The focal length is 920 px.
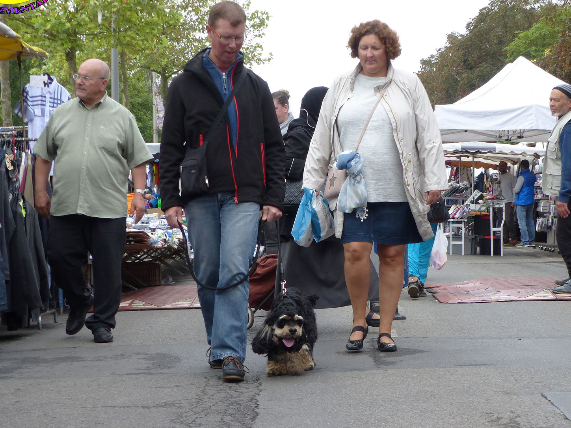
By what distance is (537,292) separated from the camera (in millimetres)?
9511

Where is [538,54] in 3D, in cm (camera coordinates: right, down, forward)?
(1463, -923, 5250)

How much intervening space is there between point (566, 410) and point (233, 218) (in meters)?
2.14

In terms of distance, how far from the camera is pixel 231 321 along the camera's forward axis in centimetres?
538

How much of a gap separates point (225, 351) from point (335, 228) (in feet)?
4.17

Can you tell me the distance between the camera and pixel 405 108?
6.03 meters

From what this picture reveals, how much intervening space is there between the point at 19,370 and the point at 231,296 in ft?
5.15

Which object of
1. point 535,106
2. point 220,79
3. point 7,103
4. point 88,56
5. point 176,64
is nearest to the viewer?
point 220,79

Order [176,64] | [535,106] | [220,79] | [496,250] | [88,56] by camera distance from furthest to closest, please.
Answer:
1. [176,64]
2. [88,56]
3. [496,250]
4. [535,106]
5. [220,79]

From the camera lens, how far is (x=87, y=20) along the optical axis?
21.4m

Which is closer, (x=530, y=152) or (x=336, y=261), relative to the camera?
(x=336, y=261)

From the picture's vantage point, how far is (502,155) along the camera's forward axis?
26.1 m

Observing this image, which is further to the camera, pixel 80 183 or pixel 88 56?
pixel 88 56

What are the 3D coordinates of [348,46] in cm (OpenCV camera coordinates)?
(43, -114, 626)

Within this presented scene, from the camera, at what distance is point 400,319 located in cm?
783

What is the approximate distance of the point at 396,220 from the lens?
604cm

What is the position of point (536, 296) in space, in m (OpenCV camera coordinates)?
(2.49, 0.82, 9.06)

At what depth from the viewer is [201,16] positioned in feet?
146

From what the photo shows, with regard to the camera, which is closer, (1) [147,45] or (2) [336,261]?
(2) [336,261]

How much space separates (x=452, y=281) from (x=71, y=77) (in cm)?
1819

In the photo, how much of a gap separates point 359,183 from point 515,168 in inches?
950

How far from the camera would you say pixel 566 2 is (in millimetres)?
28021

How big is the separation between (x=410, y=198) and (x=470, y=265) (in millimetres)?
9032
